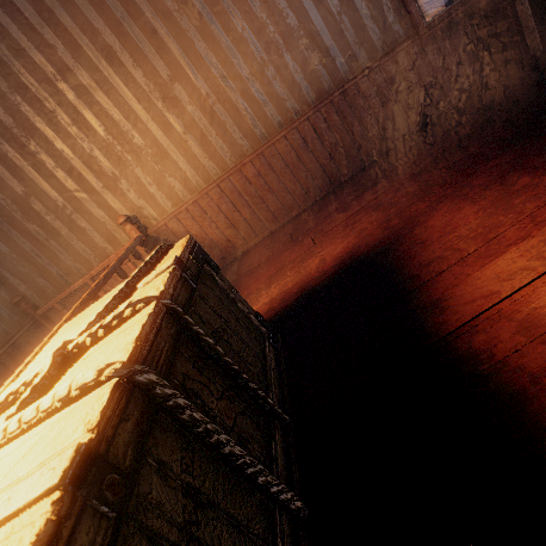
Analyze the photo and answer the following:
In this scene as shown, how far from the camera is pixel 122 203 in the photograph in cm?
449

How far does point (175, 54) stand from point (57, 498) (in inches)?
163

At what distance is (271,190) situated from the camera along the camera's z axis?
4455 millimetres

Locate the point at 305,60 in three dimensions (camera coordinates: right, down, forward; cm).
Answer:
(36, -222, 399)

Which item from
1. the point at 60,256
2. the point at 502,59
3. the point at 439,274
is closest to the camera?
the point at 439,274

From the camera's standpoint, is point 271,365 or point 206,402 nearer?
point 206,402

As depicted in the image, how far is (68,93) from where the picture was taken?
405 centimetres

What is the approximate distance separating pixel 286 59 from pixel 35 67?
2.44 meters

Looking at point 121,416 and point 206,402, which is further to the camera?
point 206,402

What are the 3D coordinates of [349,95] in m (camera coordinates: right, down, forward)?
(0.85, -1.92, 4.09)

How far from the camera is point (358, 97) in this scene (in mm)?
4099

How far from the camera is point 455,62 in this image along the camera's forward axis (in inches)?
157

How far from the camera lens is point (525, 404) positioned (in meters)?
1.19

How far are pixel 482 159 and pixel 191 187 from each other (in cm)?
302

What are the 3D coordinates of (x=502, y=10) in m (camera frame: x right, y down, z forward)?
(2.09, -2.39, 3.29)

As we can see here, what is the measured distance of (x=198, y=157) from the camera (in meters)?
4.33

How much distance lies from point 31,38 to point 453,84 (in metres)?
4.26

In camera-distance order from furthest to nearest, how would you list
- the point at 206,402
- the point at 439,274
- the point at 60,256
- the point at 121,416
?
the point at 60,256 > the point at 439,274 > the point at 206,402 > the point at 121,416

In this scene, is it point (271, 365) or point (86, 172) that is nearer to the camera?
point (271, 365)

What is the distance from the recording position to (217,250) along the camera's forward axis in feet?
15.5

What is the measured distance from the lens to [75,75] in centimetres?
399

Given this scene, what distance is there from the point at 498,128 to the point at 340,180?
1.83 metres

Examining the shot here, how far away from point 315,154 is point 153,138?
5.76ft
